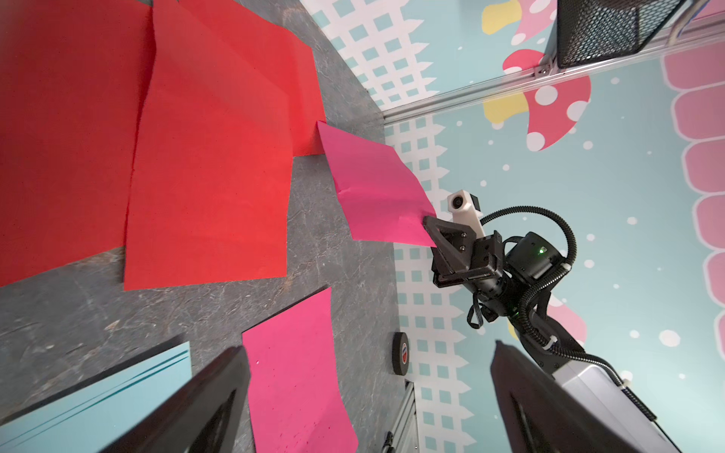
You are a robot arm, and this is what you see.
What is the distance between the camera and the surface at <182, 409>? 6.5 centimeters.
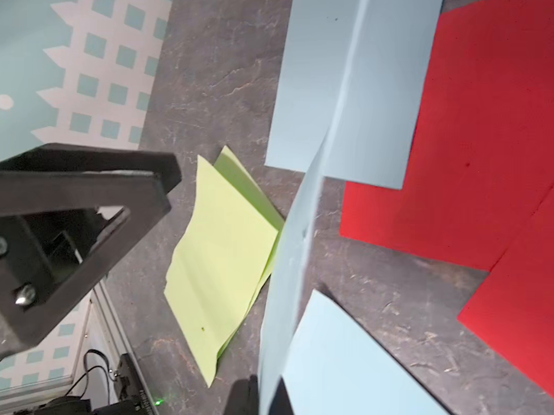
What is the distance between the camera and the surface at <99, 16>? 53.0 centimeters.
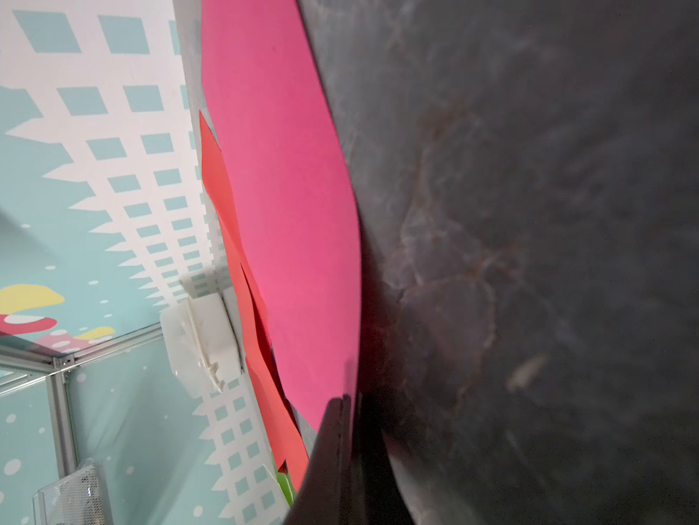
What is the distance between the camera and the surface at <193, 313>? 64.1 centimeters.
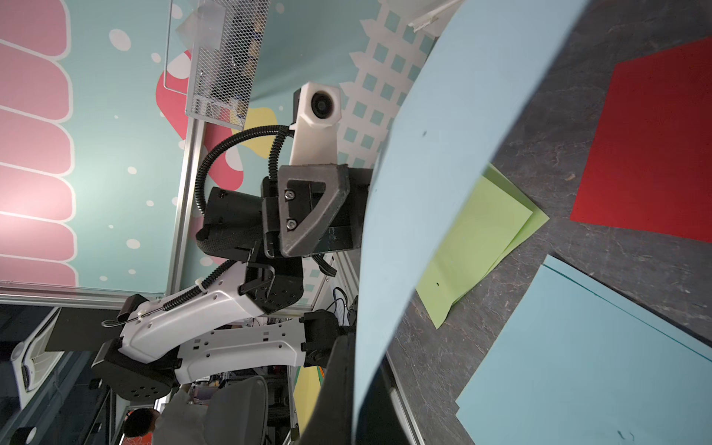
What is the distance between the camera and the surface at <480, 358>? 31.2 centimeters.
